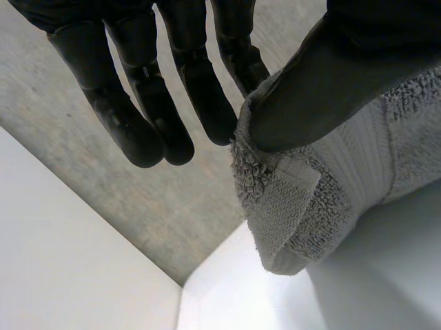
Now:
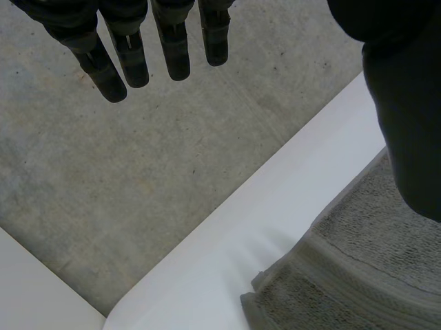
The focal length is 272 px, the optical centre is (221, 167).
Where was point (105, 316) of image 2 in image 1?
[181, 285]
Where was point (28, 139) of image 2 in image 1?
[108, 133]
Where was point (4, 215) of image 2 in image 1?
[94, 200]
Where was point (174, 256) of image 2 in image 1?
[240, 232]
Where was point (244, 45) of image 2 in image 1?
[295, 25]
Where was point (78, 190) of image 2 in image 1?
[151, 176]
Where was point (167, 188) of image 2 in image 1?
[229, 171]
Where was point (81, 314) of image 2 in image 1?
[163, 283]
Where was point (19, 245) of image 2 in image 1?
[109, 224]
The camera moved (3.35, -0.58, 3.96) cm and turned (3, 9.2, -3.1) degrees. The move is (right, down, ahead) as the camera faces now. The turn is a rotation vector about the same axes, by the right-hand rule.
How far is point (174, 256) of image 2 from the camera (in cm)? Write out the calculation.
Match in image 1: (240, 232)
Lens distortion: small
Corrected for the turn = (240, 232) rotated by (-3, -9.2, 3.1) degrees = (192, 247)
Shift in x = 192 - 174 = 18 px
Pixels from centre = 192 - 221 = -29 px
Depth = (focal length * move right - pixels from centre * move ahead) / shift = (272 * 3.35 - (-29) * 3.96) / 18 = (911.2 - (-114.84)) / 18 = 1026.04 / 18 = 57.0 cm
